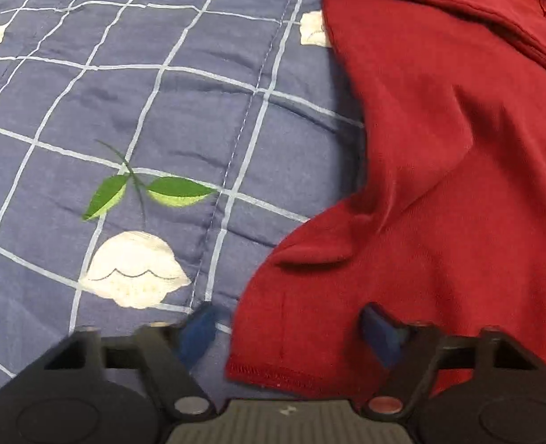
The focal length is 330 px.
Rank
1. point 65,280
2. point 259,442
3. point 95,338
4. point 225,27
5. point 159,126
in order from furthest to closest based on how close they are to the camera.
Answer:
point 225,27
point 159,126
point 65,280
point 95,338
point 259,442

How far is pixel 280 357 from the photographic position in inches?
5.62

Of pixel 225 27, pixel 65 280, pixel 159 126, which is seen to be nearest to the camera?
pixel 65 280

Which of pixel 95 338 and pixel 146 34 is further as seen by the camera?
pixel 146 34

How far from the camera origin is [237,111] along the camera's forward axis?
17.7 cm

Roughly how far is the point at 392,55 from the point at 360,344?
0.169 meters

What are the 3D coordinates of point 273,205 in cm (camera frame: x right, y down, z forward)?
(0.0, -0.8, 16.6)

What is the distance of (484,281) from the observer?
14.6 centimetres

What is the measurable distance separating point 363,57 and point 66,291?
213mm

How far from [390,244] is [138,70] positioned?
18.1 cm

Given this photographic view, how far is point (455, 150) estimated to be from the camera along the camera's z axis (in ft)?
0.517

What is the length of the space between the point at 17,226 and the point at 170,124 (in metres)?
0.109

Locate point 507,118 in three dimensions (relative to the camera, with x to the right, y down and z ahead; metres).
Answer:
(0.147, -0.067, 0.162)

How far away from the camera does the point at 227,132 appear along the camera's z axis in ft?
0.569

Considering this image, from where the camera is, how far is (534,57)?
0.668ft

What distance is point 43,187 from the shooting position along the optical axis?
0.155m

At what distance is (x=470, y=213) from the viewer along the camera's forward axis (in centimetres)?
15.7

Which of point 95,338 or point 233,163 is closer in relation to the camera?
point 95,338

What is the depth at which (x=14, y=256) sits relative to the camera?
0.143 m

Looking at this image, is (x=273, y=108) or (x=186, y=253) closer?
(x=186, y=253)

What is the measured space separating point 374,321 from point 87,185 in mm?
158

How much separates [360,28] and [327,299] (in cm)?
17.3

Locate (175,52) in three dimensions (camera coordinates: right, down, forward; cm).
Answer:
(-6.4, -10.9, 18.5)
